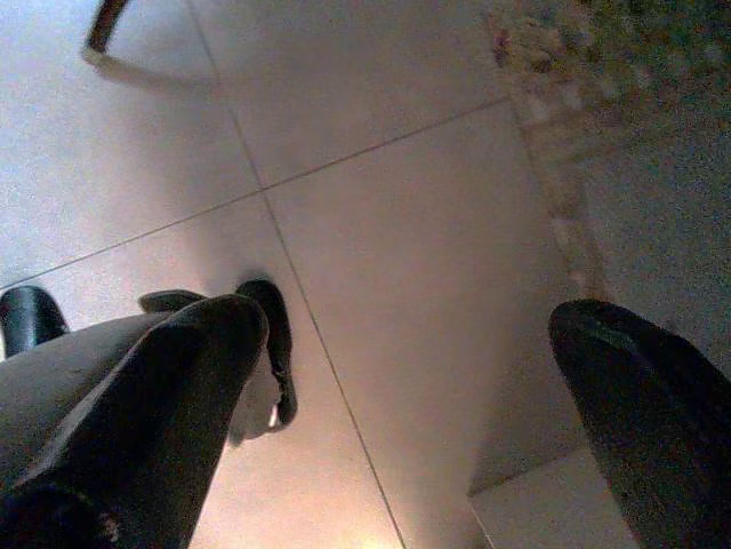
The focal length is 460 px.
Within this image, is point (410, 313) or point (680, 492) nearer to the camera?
point (680, 492)

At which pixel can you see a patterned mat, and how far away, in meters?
[617, 68], 0.665 meters

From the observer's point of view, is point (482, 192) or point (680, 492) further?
point (482, 192)

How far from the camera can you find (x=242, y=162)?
60.8cm

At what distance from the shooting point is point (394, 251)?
0.632 meters

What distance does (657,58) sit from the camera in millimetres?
671

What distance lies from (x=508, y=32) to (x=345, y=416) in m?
0.582

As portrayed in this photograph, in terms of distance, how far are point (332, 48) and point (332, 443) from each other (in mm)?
533

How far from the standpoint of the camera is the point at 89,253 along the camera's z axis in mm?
595

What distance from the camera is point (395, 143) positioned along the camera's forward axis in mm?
629

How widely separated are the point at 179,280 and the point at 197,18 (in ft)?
1.118

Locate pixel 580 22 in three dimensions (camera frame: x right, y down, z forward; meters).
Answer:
(0.311, -0.354, 0.658)

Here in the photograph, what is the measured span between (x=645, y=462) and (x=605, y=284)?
2.225ft

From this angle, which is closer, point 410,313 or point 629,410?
point 629,410

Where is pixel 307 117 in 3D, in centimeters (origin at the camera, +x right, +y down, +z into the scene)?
(-7.5, -20.2, 61.4)

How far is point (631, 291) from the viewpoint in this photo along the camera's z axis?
26.68 inches

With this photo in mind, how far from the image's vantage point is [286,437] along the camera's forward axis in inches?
24.67

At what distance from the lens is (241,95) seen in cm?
60.5
